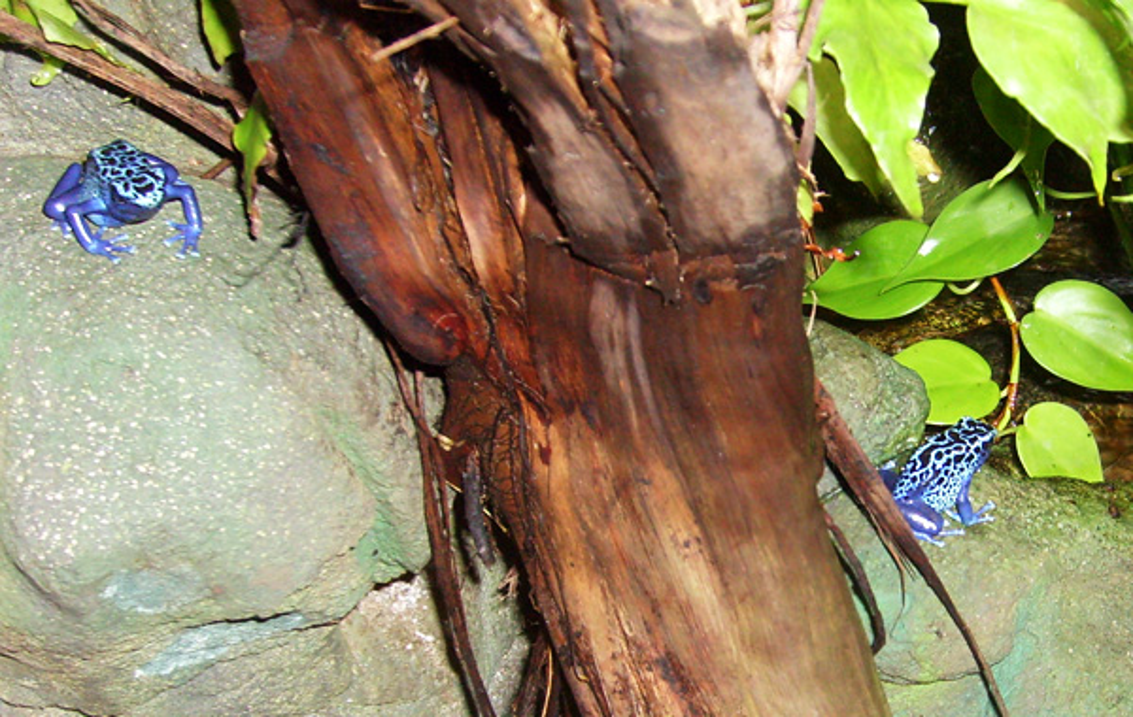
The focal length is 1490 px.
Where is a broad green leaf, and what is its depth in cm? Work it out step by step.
Pixel: (980, 234)
Opposite edges: (888, 283), (1035, 206)
Size in the image = sqrt((1035 - 888)**2 + (283 - 206)**2) = 166 px
True size ~ 4.9 cm
Distance from the camera = focal length * true size / size in the image = 1490 * 4.9 / 166 = 44.0 cm
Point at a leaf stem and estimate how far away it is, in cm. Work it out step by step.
Pixel: (1013, 355)
Opposite edges: (997, 278), (1009, 421)
Size in the image = sqrt((1009 - 997)**2 + (421 - 278)**2) = 144 px
True size ~ 4.8 cm
Distance from the camera = focal length * true size / size in the image = 1490 * 4.8 / 144 = 49.7 cm
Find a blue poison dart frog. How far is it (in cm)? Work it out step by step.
Pixel: (121, 199)
Opposite edges: (48, 197), (199, 206)
Size in the image = sqrt((199 - 48)**2 + (206 - 197)**2) = 151 px
True size ~ 4.0 cm
Distance from the camera = focal length * true size / size in the image = 1490 * 4.0 / 151 = 39.5 cm
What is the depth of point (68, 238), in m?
0.391
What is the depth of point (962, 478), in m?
0.477
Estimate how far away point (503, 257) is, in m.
0.360
